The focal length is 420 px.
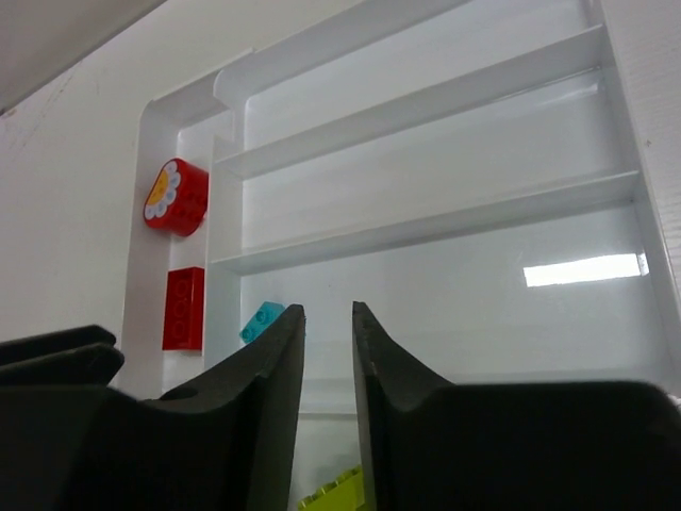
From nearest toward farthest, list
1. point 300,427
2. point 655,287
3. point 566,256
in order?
point 655,287 → point 566,256 → point 300,427

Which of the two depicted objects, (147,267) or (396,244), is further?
(147,267)

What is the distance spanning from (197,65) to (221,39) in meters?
0.037

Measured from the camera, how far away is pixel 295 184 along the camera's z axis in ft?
1.058

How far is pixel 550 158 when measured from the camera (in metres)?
0.234

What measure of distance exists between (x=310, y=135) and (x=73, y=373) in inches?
7.89

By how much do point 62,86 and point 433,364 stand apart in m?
0.629

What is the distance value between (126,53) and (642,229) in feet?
1.841

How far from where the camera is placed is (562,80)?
239 mm

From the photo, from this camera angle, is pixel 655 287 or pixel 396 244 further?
pixel 396 244

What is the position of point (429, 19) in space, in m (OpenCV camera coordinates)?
(0.061, -0.168, 0.293)

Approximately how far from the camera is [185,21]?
0.454 m

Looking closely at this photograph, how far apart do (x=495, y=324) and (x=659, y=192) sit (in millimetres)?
103

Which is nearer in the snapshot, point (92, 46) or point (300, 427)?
point (300, 427)

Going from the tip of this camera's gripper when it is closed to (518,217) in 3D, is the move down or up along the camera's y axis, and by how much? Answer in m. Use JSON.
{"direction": "up", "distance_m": 0.042}

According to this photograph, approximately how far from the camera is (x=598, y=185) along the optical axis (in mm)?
198

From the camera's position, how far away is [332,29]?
0.303 metres

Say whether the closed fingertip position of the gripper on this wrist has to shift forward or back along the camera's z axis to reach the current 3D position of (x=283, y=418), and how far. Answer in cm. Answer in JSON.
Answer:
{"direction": "back", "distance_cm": 4.0}

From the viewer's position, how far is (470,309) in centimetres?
23.8

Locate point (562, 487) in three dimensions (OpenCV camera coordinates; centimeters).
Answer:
(1.5, 1.6, 2.9)

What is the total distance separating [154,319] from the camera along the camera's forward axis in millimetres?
353

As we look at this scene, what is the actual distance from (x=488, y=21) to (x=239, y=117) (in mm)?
205

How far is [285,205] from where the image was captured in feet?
1.057

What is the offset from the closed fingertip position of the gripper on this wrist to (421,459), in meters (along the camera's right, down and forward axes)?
(0.014, 0.003, -0.103)

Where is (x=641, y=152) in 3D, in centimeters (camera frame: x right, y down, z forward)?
(13.1, -4.6, 18.2)

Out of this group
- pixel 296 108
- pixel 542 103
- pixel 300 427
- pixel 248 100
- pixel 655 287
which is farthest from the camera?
pixel 248 100

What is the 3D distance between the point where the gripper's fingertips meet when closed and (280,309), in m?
0.152
